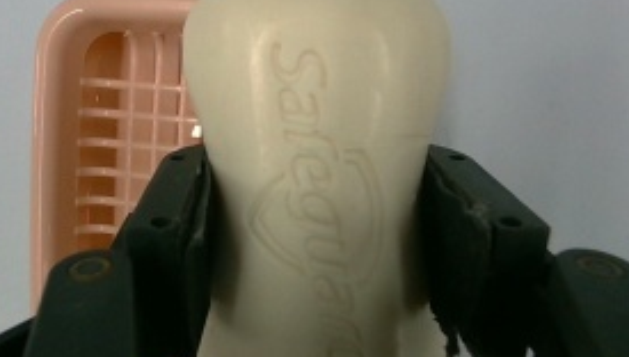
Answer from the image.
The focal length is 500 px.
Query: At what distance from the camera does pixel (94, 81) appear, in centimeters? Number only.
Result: 16
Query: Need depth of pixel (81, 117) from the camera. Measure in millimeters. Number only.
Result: 156
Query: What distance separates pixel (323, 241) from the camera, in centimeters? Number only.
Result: 8
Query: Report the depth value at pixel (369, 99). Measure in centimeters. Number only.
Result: 8
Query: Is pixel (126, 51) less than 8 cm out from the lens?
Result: No.
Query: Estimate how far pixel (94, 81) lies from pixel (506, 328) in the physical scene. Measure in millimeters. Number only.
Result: 138
